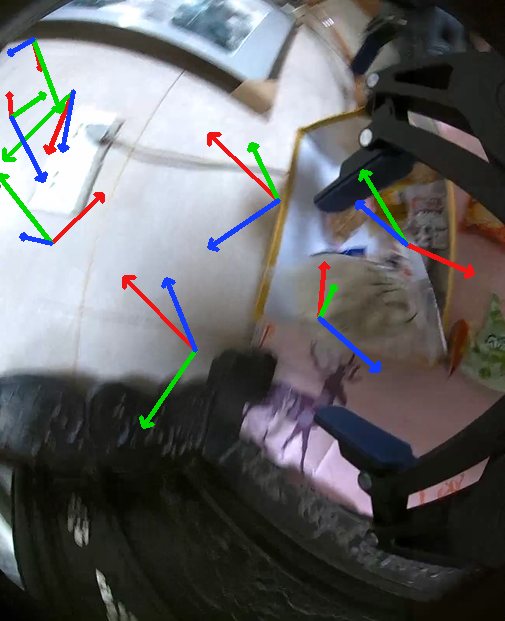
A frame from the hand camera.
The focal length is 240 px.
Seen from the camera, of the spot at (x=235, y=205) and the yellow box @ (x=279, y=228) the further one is the spot at (x=235, y=205).
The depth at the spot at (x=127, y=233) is 30.7 cm.
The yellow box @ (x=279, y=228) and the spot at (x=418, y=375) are 27.2 cm apart.
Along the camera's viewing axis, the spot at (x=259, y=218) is 45.2 cm out.
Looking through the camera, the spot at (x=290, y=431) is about 36.9 cm away.
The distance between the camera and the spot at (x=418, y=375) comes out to 24.0 cm.
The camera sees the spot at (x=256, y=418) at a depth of 43.0 cm.
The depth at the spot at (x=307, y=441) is 34.3 cm.
